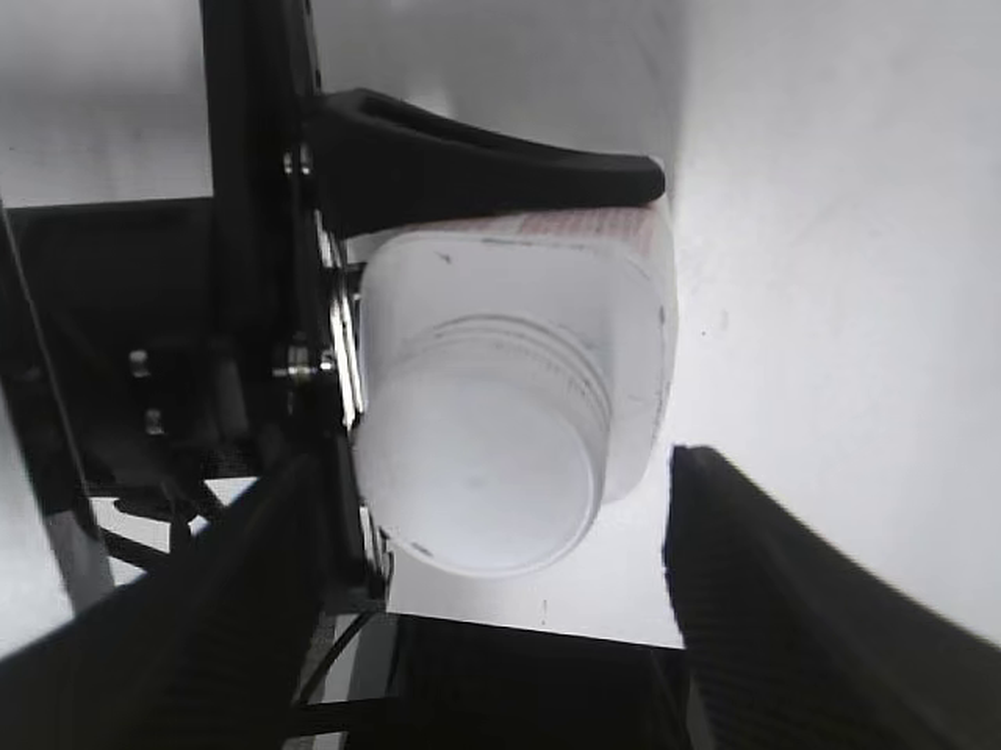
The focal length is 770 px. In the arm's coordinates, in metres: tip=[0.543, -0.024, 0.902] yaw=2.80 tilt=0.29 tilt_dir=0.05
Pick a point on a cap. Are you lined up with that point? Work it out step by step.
Cap: pixel (477, 477)
Spot straight below the gripper: (496, 507)
Gap right in the picture ≈ -0.001 m
Gap up in the picture ≈ 0.009 m
Picture right, in the arm's axes = (cos(yaw), sin(yaw)) = (cos(2.80), sin(2.80)) = (-0.942, 0.335)
Picture up, in the arm's axes = (-sin(yaw), cos(yaw)) = (-0.335, -0.942)
Move = gap right × picture right + gap up × picture up = -0.001 × (-0.942, 0.335) + 0.009 × (-0.335, -0.942) = (-0.002, -0.009) m
New position = tip + move = (0.543, -0.024) + (-0.002, -0.009) = (0.541, -0.033) m
Distance to move = √((-0.002)² + (-0.009)²) = 0.009 m
Lined up (within 0.02 m)? 0.009 < 0.02, so yes
